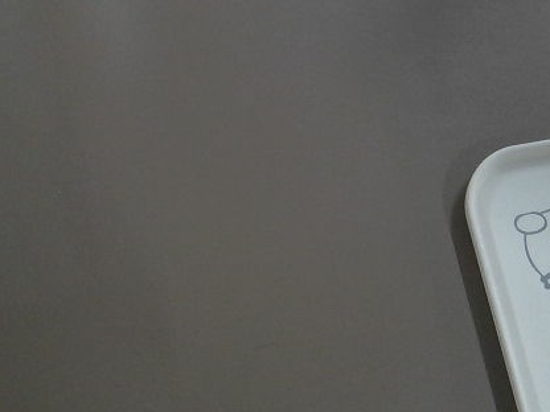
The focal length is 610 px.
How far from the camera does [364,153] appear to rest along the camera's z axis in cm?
33.4

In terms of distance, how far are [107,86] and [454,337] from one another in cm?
22.5

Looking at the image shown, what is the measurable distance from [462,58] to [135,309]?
0.228 meters

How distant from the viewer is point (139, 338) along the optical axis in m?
0.304

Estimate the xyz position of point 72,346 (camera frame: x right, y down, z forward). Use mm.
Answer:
(-97, 68, 302)

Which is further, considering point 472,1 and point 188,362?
point 472,1

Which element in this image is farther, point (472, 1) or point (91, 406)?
point (472, 1)

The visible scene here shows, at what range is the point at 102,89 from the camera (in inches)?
13.26

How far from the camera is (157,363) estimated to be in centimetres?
30.1

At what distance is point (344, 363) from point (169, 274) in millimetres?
99

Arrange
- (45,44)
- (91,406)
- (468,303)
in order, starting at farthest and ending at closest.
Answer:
(45,44) > (468,303) > (91,406)

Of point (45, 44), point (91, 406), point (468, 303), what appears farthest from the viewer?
point (45, 44)

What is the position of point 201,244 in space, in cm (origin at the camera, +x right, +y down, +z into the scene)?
(-3.7, 2.0, 31.7)

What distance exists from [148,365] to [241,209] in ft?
0.295

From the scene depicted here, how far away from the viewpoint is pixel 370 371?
30.4 centimetres

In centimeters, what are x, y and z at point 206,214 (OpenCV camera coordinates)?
(-3.5, 0.5, 32.1)

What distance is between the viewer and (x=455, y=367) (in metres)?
0.306

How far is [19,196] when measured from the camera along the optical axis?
0.320 metres

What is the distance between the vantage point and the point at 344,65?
1.140 ft

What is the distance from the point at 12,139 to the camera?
1.073 ft

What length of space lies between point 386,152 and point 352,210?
0.039 metres

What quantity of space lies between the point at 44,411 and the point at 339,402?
0.140 metres
